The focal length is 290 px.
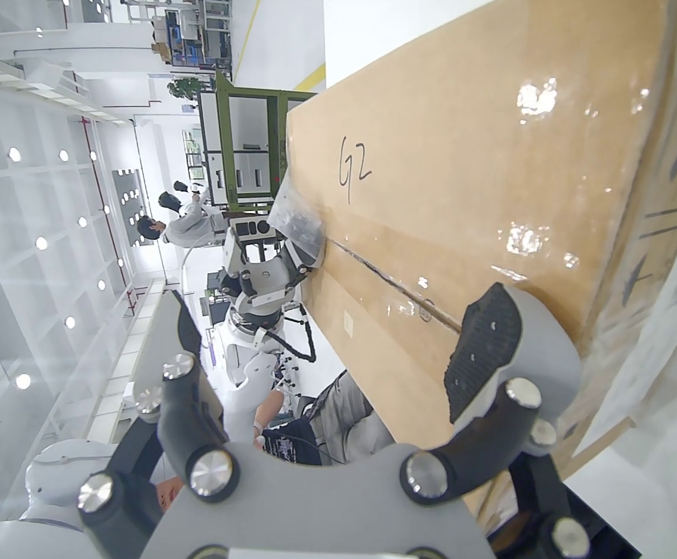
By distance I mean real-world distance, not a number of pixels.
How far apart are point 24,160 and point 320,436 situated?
6311 millimetres

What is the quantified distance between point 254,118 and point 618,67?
72.34 inches

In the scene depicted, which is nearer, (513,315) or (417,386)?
(513,315)

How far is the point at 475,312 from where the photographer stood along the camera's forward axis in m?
0.10

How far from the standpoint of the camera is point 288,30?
2.37 meters

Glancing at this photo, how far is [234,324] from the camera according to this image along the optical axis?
0.36 meters

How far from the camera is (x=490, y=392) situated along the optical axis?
0.07 metres

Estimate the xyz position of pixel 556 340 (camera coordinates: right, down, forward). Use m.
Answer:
(0.059, 0.017, 0.076)

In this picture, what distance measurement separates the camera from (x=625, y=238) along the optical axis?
0.07 meters

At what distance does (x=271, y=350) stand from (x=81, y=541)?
1.091 ft

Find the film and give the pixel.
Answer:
(294, 219)

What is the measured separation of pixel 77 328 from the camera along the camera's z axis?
4738 mm

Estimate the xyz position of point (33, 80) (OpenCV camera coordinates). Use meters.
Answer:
(-4.620, -3.020, 3.678)

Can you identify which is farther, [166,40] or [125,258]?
[125,258]

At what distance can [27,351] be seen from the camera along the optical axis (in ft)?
12.28

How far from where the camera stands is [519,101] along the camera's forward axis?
8.8 cm

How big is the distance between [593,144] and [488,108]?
0.127 feet

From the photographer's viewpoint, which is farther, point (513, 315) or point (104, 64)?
point (104, 64)
